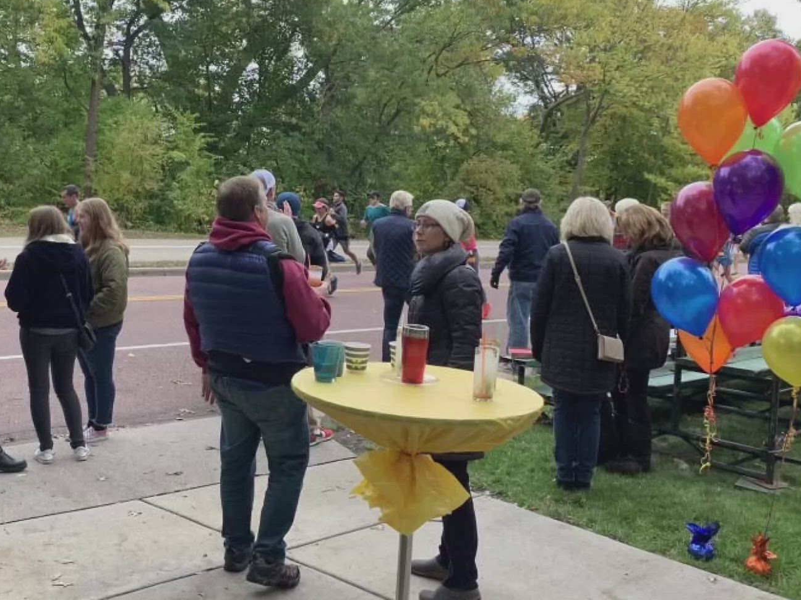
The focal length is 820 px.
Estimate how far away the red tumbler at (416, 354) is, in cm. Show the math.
Edge pixels: (415, 324), (413, 384)
Physical size: about 24.5 cm
Size in pixels = sqrt((415 - 413)^2 + (384 - 324)^2) = 60 px
Depth = focal length * physical size / size in pixels = 820 * 24.5 / 60 = 334.8 cm
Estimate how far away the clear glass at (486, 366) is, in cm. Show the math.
Edge pixels: (488, 340), (484, 399)
Physical size: about 22.4 cm
Size in pixels = sqrt((488 - 484)^2 + (399 - 340)^2) = 59 px
Depth = focal length * physical size / size in pixels = 820 * 22.4 / 59 = 311.3 cm
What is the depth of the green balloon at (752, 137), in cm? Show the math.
Edge pixels: (727, 155), (781, 123)
Physical size: about 35.7 cm
Size in pixels = sqrt((781 - 727)^2 + (155 - 123)^2) = 63 px
Depth = focal length * physical size / size in pixels = 820 * 35.7 / 63 = 464.7 cm
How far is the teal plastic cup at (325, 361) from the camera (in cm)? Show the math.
Edge pixels: (327, 340), (327, 382)
Physical size: about 17.1 cm
Size in pixels = 382 - 340 = 42 px
Depth = focal length * physical size / size in pixels = 820 * 17.1 / 42 = 333.9 cm
